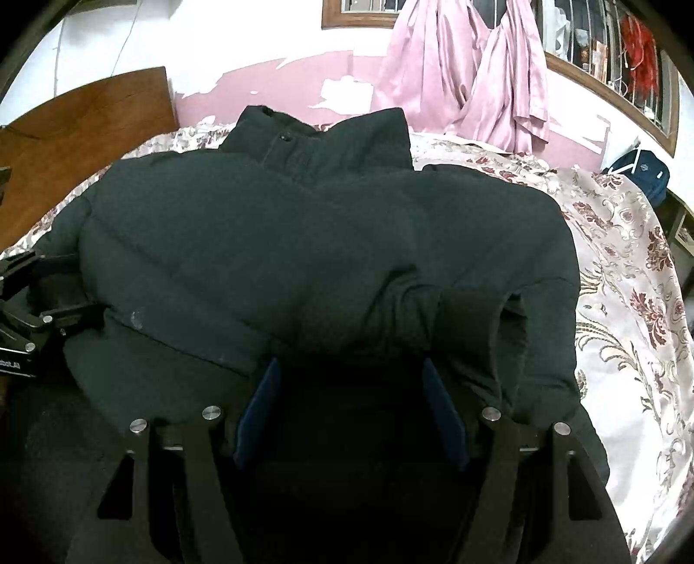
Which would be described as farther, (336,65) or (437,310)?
(336,65)

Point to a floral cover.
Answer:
[628, 269]

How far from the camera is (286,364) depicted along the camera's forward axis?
11.6 centimetres

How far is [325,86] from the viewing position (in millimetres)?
834

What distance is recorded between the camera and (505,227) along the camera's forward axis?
148mm

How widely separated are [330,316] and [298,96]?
1.153 metres

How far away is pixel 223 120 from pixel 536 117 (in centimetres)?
137.2

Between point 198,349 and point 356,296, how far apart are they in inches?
3.03

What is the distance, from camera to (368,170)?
0.760 ft

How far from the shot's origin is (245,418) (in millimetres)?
70

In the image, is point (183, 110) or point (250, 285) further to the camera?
point (183, 110)

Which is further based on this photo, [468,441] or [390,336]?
[390,336]

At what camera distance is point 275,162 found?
0.250 m

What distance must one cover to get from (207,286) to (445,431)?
11.5cm

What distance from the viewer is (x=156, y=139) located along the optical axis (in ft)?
2.727

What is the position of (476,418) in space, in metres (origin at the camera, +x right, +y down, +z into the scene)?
(0.040, 0.039, 0.070)

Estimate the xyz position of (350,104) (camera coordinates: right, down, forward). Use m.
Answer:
(0.005, -0.749, 0.869)

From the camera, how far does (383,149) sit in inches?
9.99
